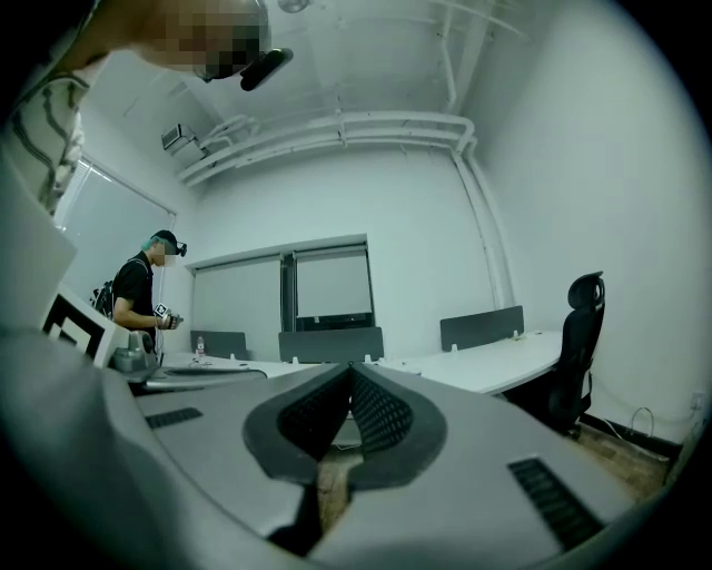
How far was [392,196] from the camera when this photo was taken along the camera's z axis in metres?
1.472

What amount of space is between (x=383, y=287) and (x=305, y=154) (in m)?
1.774

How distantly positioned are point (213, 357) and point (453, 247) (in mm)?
2426

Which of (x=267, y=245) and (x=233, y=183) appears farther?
(x=233, y=183)

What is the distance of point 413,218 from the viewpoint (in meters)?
1.413

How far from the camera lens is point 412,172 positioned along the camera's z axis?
1516mm

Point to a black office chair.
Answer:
(579, 345)

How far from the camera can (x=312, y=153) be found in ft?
5.464

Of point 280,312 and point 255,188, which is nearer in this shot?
point 280,312

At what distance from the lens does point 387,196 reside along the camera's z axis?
1.475m

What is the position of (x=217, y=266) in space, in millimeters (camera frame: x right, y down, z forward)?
(-1554, -165, 1623)

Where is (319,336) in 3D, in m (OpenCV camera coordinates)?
(-0.247, 0.411, 1.197)

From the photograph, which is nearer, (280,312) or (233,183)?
(280,312)

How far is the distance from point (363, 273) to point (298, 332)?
0.753 m

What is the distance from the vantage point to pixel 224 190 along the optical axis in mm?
1686

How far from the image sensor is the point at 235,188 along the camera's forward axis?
1669 millimetres

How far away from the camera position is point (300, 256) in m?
1.602

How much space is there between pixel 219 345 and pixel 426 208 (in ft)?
7.555
